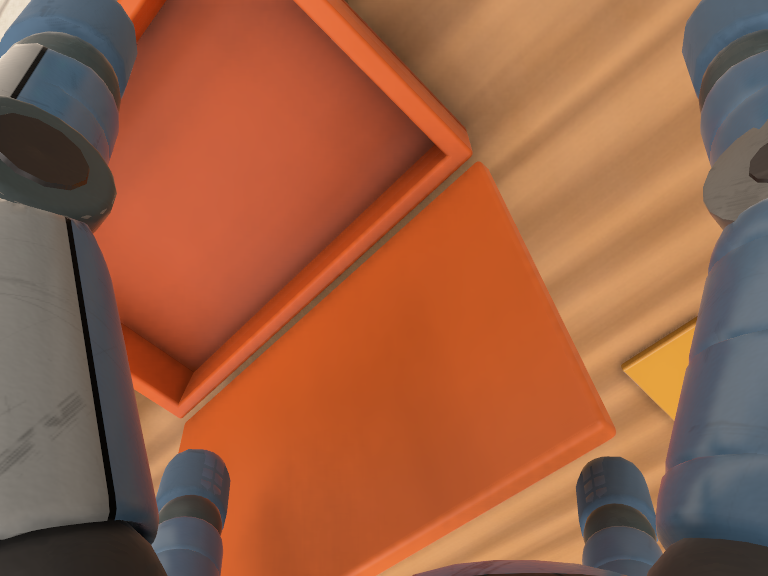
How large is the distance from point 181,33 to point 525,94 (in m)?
0.15

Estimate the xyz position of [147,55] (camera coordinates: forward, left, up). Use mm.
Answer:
(259, 104, 103)

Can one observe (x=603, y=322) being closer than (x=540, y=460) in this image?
No

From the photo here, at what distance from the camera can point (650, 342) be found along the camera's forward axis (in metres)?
0.34

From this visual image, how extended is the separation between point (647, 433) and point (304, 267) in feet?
0.80

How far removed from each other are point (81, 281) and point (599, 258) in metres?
0.29

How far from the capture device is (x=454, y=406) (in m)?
0.18

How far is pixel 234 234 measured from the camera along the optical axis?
30.4 centimetres

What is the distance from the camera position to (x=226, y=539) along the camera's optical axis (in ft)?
0.77

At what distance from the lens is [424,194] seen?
25.6cm

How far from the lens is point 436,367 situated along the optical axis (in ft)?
0.64

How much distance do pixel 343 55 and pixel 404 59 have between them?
2.8 centimetres

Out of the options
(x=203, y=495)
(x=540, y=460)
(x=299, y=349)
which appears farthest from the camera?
(x=299, y=349)

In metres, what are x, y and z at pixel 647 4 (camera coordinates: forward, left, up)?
(0.248, -0.111, 0.120)

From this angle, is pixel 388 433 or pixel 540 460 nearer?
pixel 540 460

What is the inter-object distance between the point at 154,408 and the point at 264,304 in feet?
0.39

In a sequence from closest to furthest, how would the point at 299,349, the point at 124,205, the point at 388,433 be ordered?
the point at 388,433, the point at 299,349, the point at 124,205

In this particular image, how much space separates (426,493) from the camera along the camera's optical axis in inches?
6.61

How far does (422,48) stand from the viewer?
0.853ft

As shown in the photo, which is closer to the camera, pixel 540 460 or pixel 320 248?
pixel 540 460

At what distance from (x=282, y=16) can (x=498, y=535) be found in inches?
14.67

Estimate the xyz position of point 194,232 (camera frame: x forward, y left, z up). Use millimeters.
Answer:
(304, 98, 29)

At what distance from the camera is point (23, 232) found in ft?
0.21
